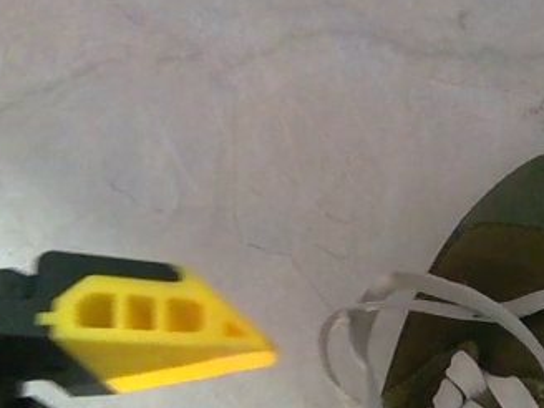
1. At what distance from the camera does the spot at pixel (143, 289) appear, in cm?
about 18.7 cm
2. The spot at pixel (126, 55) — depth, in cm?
about 42.3 cm
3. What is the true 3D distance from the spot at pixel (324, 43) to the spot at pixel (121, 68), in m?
about 0.141 m
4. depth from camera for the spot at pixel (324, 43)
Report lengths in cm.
about 34.8 cm
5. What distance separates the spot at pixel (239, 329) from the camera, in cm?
about 19.1 cm
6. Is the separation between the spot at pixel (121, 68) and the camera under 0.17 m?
no
